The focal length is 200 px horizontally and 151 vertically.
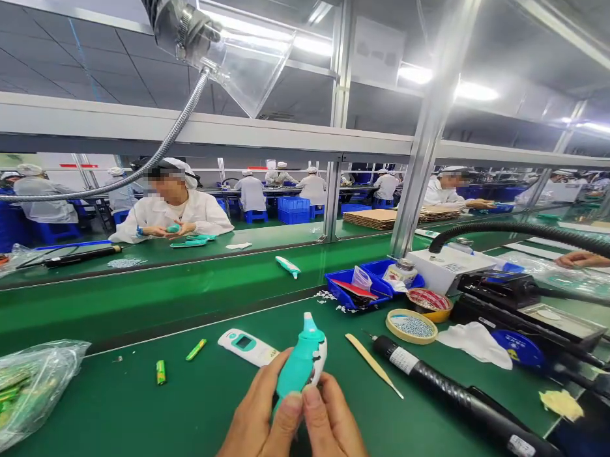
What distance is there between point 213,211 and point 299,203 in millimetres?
2438

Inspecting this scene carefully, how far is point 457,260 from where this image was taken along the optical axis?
21.66 inches

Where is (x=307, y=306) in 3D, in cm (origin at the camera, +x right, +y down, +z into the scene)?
(0.3, 23.5, 46.1)

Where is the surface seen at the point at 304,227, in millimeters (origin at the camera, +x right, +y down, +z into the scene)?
(-10, -11, 1137)

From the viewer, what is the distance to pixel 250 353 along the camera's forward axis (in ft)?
1.070

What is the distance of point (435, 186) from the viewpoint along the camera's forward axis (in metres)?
1.768

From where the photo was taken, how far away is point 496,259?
2.200ft

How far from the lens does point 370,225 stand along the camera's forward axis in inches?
46.69

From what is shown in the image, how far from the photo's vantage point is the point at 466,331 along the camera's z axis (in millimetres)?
386

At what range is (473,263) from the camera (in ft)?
1.788

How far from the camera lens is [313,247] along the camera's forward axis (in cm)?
84.5

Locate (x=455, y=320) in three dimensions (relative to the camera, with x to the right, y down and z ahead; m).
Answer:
(0.298, 0.243, 0.429)

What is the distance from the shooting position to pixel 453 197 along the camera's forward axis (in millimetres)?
1968
